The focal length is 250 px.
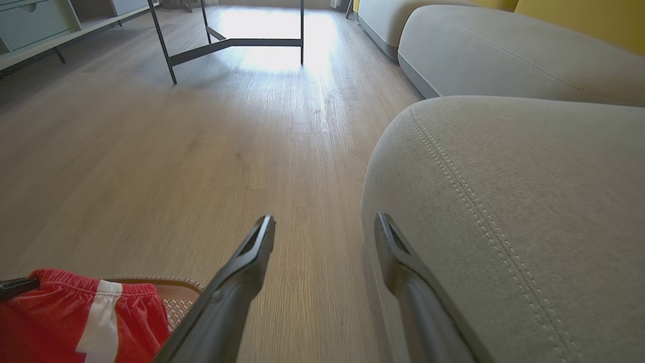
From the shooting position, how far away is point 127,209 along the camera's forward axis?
616 millimetres

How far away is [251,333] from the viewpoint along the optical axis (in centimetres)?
42.5

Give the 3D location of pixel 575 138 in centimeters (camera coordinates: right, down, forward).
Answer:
(25.3, -4.2, 24.0)

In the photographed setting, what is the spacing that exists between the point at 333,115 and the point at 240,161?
0.430 meters

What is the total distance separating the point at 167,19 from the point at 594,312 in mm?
2990

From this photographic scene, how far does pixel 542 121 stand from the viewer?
27.2 cm

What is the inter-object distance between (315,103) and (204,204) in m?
0.658

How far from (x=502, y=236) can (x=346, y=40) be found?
202.8cm

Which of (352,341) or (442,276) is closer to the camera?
(442,276)

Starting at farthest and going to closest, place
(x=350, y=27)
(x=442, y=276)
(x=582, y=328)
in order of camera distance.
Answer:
(x=350, y=27) → (x=442, y=276) → (x=582, y=328)

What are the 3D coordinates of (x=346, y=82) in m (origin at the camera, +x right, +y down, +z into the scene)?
(0.124, -0.497, 1.260)

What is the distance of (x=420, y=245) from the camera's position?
25.3cm

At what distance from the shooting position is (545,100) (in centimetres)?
33.5

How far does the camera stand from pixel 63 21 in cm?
115.1

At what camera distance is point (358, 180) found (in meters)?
0.721

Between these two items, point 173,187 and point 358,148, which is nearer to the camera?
point 173,187

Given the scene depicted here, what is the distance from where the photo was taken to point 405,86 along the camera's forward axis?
4.083 feet
